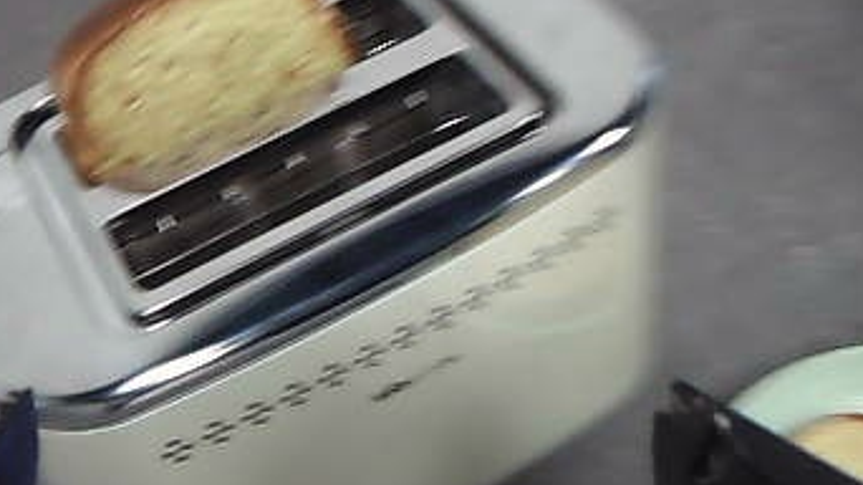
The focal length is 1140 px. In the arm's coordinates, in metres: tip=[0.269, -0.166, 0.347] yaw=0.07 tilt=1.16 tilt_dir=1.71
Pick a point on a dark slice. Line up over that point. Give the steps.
Dark slice: at (200, 61)
Going straight down, the gripper lands: below the picture
Error right in the picture ≈ -0.071 m
Error up in the picture ≈ 0.236 m
Picture right, in the arm's axes = (cos(yaw), sin(yaw)) = (cos(0.07), sin(0.07)) = (0.998, 0.070)
Picture up, in the arm's axes = (-sin(yaw), cos(yaw)) = (-0.070, 0.998)
Move = error right × picture right + error up × picture up = -0.071 × (0.998, 0.070) + 0.236 × (-0.070, 0.998) = (-0.087, 0.231) m
New position = tip + move = (0.269, -0.166) + (-0.087, 0.231) = (0.182, 0.065) m
Length of the move = √((-0.087)² + 0.231²) = 0.247 m
Lined up before moving (within 0.02 m)? 0.247 ≥ 0.02, so no
